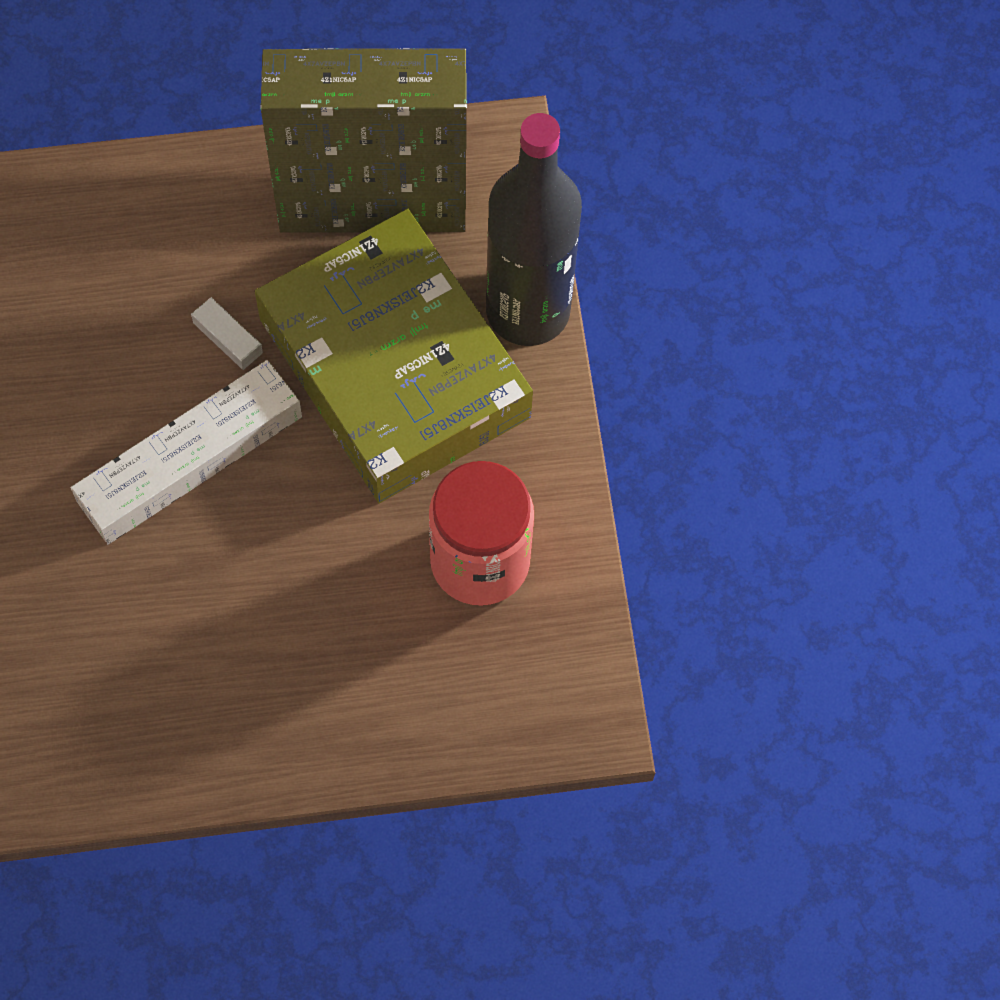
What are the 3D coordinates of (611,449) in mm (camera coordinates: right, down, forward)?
(145, -66, 2822)

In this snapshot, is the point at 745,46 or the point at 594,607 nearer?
the point at 594,607

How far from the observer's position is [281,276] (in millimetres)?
1885

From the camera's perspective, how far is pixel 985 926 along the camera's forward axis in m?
2.602

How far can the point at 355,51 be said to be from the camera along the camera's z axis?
179.4cm

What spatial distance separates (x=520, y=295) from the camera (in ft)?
6.044

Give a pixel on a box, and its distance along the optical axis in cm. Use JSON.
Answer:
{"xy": [365, 137], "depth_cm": 181.7}

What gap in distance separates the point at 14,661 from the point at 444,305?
47.2 centimetres

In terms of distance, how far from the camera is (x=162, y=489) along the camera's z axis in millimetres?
1834

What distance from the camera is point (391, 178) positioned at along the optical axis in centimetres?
188.0

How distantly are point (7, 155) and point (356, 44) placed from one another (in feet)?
3.698

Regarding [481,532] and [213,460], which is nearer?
[481,532]

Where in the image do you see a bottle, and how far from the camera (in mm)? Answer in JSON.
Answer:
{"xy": [532, 240], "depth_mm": 1754}

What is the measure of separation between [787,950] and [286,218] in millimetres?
1148

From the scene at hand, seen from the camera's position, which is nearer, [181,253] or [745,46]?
[181,253]

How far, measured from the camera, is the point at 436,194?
1907mm

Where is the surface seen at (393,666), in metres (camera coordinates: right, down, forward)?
(-0.089, 0.139, 1.818)

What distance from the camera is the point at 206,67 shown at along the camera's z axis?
9.923ft

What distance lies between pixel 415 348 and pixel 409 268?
7.7 cm
